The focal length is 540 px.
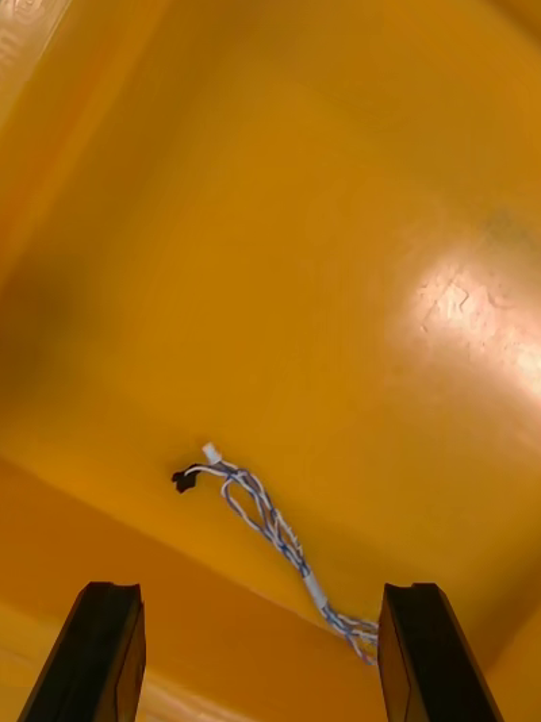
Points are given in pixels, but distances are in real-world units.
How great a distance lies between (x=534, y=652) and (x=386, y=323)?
0.186 metres

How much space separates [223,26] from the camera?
19.4 cm

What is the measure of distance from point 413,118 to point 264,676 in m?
0.235

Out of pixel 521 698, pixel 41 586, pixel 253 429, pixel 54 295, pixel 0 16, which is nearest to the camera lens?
pixel 0 16

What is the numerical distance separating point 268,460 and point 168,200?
12.0cm

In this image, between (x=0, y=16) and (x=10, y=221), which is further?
(x=10, y=221)

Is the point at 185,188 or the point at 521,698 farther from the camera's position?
the point at 521,698

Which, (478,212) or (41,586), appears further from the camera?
(478,212)

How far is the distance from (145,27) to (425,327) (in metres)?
0.163

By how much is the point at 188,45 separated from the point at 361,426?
0.172 metres

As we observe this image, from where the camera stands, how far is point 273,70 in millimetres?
200

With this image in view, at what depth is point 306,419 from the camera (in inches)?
9.41

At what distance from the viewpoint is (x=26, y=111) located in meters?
0.145

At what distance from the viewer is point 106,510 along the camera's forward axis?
24.2 centimetres

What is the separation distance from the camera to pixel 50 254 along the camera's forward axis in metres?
0.210

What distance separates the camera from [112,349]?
22.3cm

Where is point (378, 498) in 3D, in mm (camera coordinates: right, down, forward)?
(50, 64, 253)

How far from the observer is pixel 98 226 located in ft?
0.685

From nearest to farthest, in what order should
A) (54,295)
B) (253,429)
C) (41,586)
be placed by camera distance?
1. (41,586)
2. (54,295)
3. (253,429)

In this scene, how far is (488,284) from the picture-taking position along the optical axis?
231mm

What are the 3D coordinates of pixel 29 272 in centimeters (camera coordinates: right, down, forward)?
(-9.7, -3.6, 21.1)

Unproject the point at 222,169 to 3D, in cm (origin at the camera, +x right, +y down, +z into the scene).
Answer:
(-1.9, -7.6, 20.8)

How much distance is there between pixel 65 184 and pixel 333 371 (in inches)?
5.24
